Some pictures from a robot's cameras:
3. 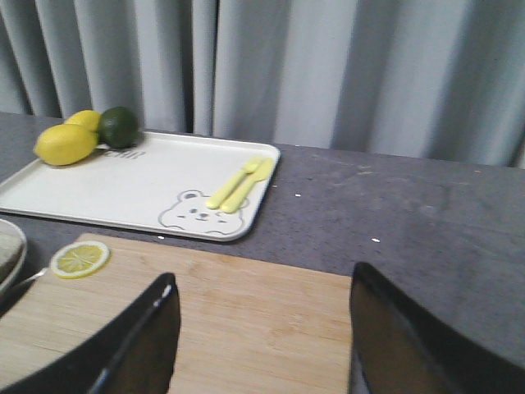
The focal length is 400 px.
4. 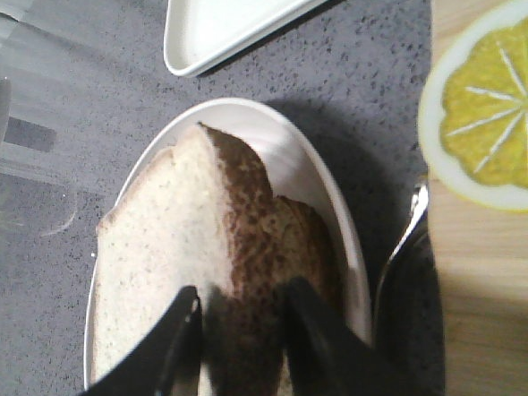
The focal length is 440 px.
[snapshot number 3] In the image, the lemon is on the left.
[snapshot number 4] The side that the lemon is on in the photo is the right.
